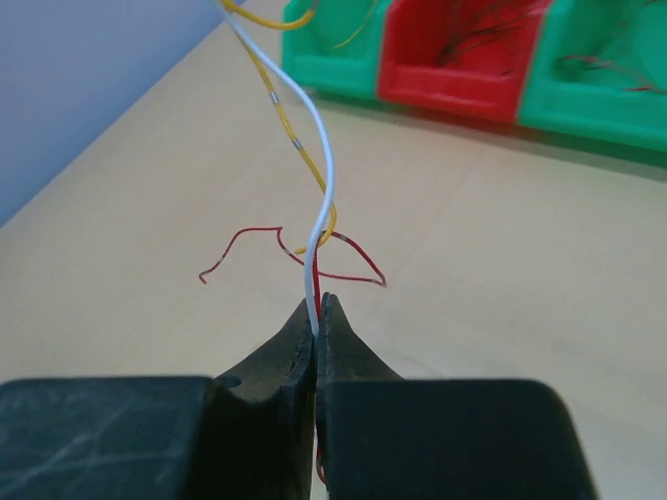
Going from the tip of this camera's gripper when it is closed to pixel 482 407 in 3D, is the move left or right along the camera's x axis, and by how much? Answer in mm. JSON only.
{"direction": "right", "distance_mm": 17}

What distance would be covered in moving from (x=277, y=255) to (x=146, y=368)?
0.420ft

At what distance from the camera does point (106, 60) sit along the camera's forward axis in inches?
23.11

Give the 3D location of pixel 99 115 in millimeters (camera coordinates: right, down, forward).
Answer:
(-350, -204, 604)

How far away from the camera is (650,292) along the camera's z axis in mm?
212

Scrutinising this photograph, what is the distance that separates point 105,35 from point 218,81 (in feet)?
0.663

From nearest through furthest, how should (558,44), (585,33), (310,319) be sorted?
(310,319) → (558,44) → (585,33)

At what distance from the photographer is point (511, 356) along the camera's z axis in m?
0.218

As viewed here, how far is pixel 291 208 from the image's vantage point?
343mm

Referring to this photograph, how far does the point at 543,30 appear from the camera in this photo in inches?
9.75

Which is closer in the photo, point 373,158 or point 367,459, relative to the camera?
point 367,459

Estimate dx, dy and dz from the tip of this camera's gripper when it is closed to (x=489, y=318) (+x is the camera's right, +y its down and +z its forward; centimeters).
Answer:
(9.3, 1.8, 8.5)

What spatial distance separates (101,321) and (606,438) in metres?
0.364

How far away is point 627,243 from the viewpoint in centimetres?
22.9

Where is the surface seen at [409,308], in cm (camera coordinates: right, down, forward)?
(4.6, 3.5, 25.5)

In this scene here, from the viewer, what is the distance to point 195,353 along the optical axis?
0.970 feet

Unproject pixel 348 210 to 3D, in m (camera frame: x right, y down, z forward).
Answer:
(0.010, -0.032, 0.319)

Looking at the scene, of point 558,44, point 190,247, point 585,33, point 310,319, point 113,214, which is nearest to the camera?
point 310,319

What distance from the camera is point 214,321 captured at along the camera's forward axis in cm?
30.6

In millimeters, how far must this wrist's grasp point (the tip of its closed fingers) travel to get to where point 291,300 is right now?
145

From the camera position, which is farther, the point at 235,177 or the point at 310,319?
the point at 235,177

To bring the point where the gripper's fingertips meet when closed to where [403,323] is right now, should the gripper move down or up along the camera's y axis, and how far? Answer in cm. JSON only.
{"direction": "down", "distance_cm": 2.4}

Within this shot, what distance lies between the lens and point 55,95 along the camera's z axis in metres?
0.559

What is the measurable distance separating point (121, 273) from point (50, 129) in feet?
1.101

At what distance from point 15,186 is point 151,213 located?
299 millimetres

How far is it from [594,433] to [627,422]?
0.60 inches

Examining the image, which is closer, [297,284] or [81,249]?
[297,284]
